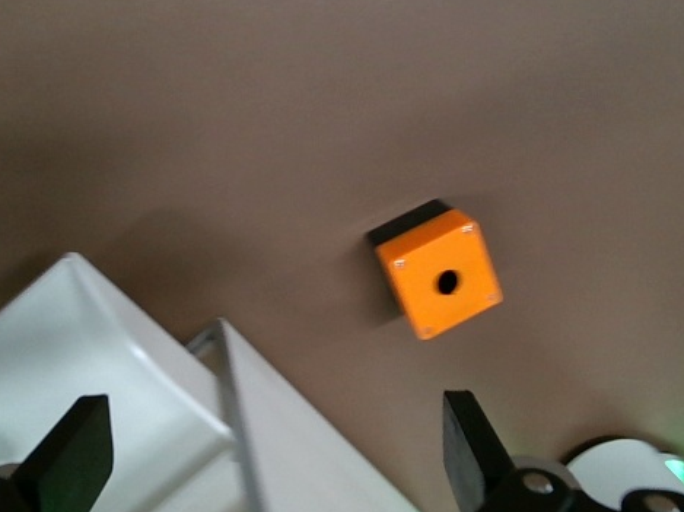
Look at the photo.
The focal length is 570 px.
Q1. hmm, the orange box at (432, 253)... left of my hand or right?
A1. right

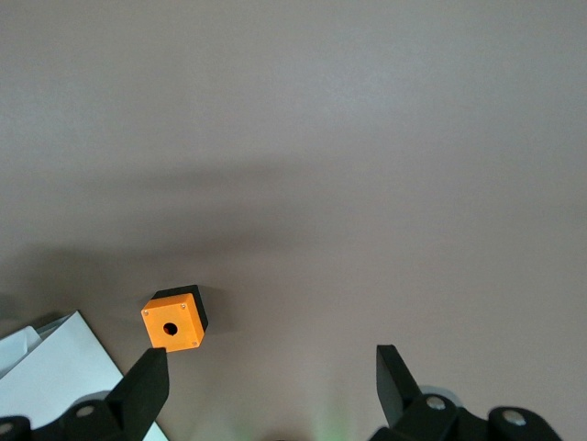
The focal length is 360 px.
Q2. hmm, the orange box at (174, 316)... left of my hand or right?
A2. left

